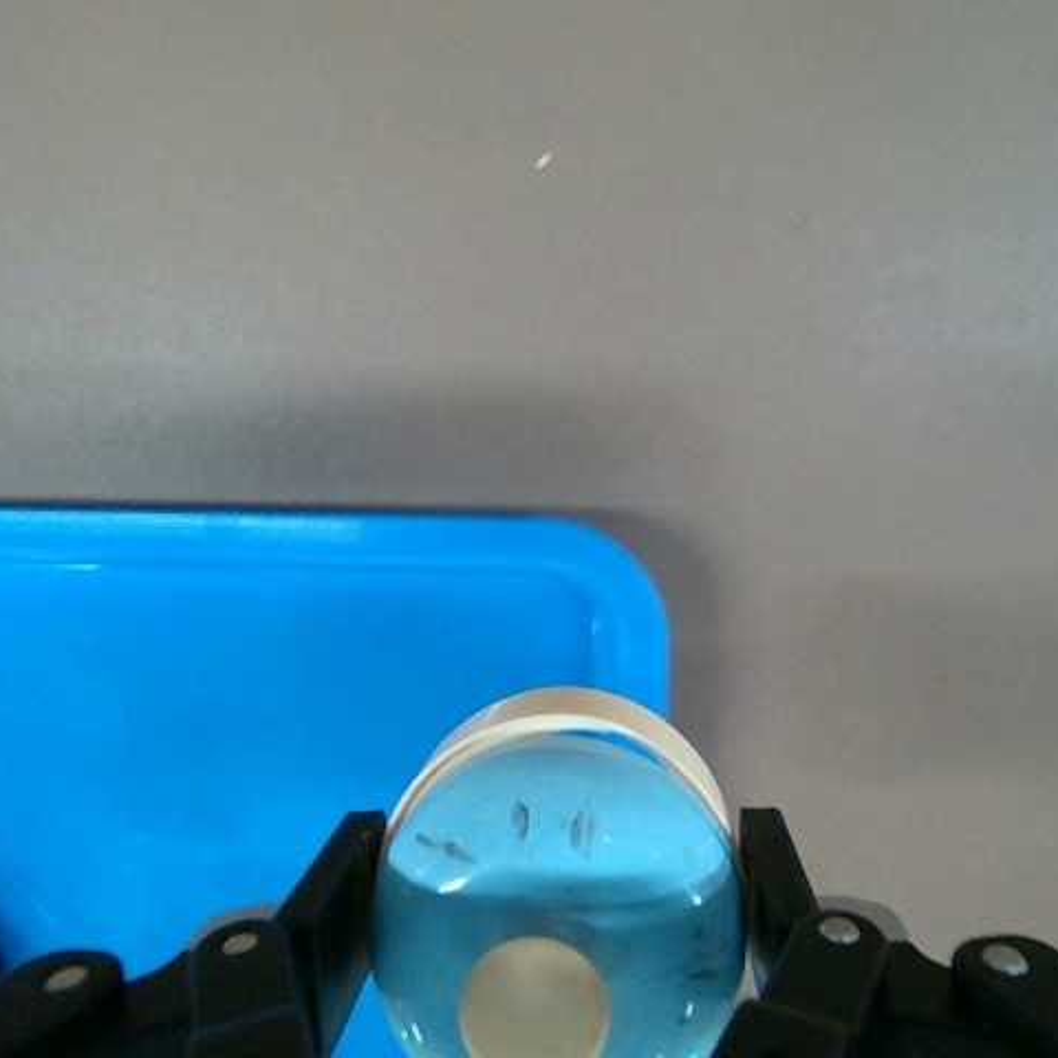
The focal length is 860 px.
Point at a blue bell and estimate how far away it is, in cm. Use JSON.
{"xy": [563, 882], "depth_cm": 11.4}
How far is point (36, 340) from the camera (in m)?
0.28
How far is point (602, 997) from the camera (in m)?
0.11
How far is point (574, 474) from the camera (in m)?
0.27
